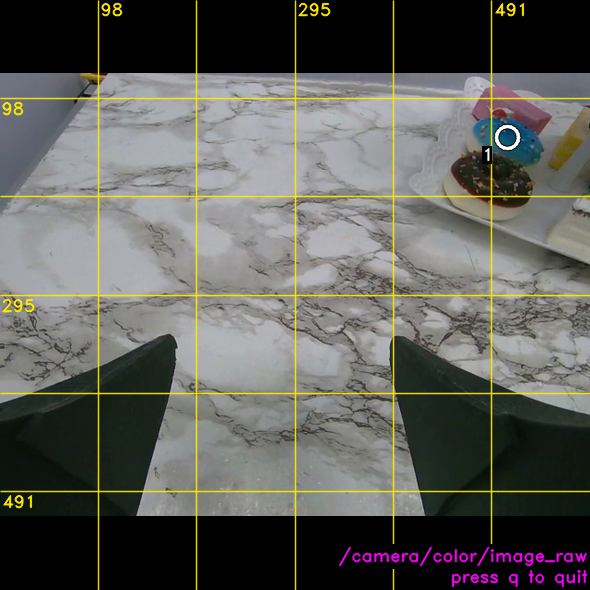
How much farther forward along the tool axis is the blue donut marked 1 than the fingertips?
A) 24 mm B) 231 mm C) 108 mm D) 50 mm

B) 231 mm

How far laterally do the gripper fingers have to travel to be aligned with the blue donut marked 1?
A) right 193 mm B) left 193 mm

A) right 193 mm

